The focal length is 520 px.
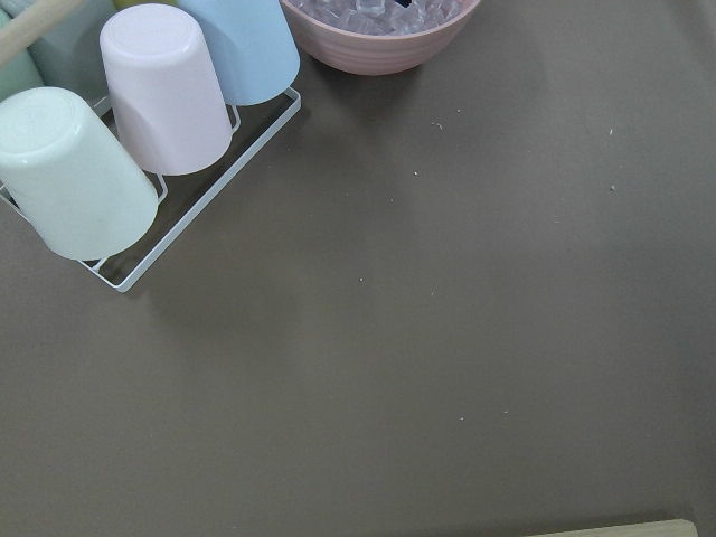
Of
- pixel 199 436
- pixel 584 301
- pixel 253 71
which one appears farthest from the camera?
pixel 584 301

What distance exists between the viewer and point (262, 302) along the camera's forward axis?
1.357 feet

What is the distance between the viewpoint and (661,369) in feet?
1.386

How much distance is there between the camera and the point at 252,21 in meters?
0.331

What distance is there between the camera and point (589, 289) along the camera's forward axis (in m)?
0.439

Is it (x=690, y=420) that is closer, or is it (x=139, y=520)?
(x=139, y=520)

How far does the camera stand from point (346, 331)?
0.412 m

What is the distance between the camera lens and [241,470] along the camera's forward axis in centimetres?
37.4

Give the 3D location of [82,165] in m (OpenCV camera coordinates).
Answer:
(-0.148, -0.057, 0.278)

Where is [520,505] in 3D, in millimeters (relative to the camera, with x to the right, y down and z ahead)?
(119, 172, 382)

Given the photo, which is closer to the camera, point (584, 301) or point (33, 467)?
point (33, 467)

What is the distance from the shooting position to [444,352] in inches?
16.24

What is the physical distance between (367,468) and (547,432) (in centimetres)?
14.1

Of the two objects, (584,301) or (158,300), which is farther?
(584,301)

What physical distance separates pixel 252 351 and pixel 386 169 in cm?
19.5

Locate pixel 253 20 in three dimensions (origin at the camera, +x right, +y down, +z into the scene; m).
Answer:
(-0.067, -0.160, 0.331)

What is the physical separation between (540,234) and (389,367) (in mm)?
177

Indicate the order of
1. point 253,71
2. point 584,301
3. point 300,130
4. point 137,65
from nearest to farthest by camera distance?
point 137,65
point 253,71
point 584,301
point 300,130

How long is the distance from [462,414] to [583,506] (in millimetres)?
109

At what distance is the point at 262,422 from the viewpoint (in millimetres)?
385

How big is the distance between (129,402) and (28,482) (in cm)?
8.3

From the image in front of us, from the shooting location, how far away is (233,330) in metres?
0.405

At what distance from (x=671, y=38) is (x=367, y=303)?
0.428 metres
